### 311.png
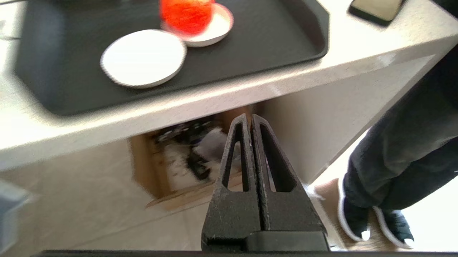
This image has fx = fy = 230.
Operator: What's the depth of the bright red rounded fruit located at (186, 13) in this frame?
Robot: Approximately 0.308 metres
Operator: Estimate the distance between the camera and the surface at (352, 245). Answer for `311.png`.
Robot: Approximately 1.023 metres
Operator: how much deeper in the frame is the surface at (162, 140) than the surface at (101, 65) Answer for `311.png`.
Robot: Approximately 0.743 metres
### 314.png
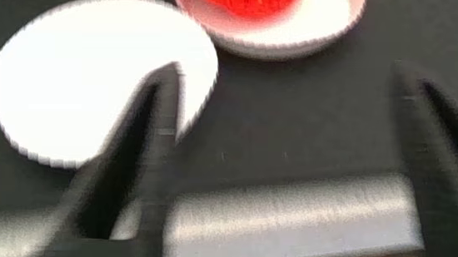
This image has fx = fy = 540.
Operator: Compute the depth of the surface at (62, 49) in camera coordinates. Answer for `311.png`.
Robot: Approximately 0.330 metres
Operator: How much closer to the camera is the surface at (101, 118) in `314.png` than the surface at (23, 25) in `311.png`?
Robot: 0.067 metres
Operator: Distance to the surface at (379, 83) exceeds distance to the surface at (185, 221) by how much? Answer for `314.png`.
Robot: Approximately 0.040 metres
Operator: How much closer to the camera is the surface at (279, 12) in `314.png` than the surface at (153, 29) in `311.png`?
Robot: 0.094 metres
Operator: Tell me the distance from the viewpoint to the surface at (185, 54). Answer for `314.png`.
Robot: Approximately 0.257 metres
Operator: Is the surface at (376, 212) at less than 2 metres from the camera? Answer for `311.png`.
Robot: Yes
